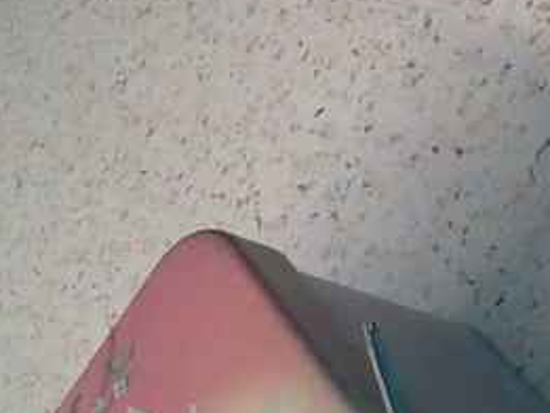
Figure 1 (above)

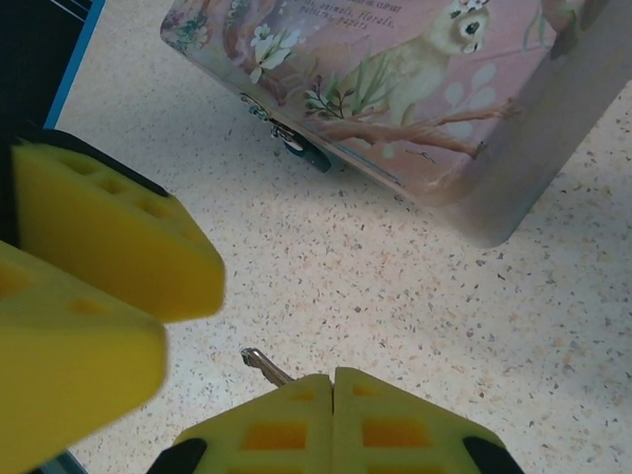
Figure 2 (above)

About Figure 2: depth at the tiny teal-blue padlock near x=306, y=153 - 23.9 cm
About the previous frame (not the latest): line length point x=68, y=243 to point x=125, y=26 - 9.7 cm
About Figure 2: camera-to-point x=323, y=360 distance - 23.6 cm
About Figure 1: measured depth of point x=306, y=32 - 28.8 cm
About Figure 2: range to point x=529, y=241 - 18.9 cm
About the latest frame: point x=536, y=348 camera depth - 17.6 cm
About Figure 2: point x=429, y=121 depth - 13.9 cm
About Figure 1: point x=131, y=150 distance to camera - 34.5 cm
